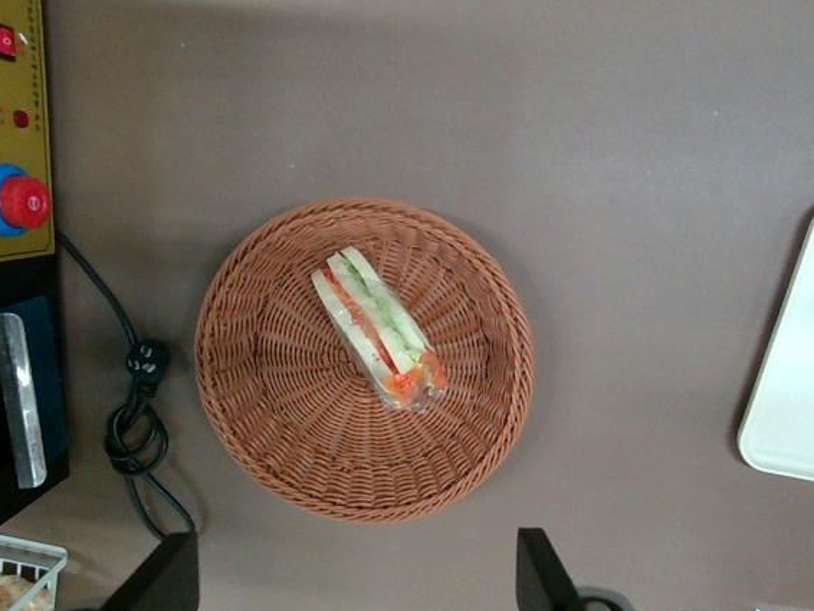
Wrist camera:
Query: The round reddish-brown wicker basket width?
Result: 290 mm.
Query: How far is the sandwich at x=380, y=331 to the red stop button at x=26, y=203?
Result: 317 mm.
